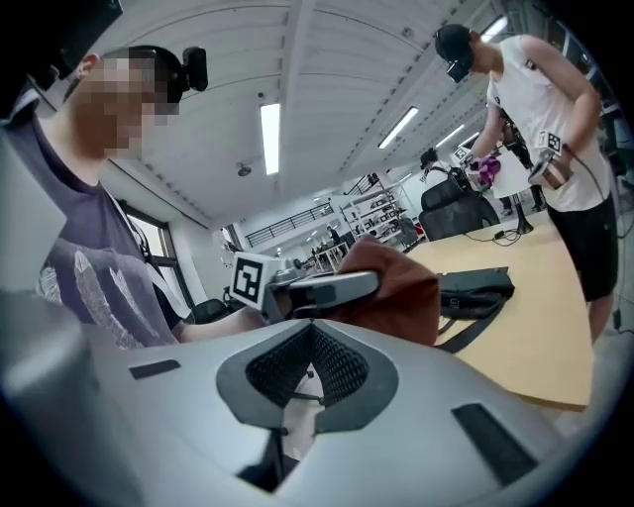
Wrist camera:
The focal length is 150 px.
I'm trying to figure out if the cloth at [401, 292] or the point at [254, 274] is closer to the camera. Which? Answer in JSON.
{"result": "cloth at [401, 292]"}
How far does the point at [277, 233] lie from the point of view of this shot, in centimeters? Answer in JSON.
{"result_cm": 418}
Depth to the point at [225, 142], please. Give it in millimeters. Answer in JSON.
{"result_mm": 1571}
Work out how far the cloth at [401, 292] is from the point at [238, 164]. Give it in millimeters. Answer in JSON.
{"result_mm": 2792}
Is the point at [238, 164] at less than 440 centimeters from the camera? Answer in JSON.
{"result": true}
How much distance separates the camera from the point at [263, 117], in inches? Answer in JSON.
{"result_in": 46}
